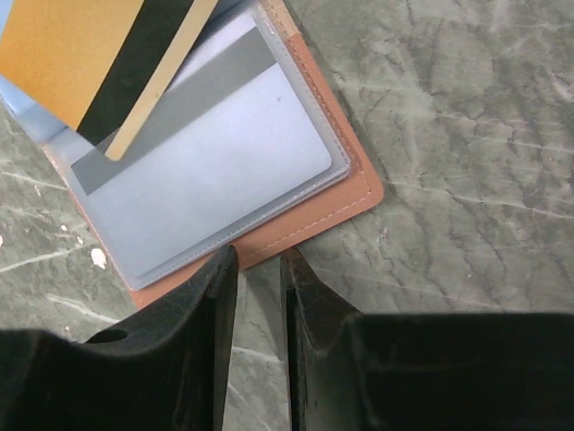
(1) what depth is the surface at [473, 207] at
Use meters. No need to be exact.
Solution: 0.14 meters from the camera.
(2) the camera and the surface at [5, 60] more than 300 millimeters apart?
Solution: No
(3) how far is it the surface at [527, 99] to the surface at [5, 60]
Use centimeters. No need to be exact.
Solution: roughly 17 centimeters
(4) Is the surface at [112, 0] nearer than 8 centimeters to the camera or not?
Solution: No
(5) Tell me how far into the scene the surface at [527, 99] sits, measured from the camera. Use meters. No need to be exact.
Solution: Roughly 0.13 meters.
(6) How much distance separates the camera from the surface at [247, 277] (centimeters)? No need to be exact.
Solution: I'd say 16 centimeters.
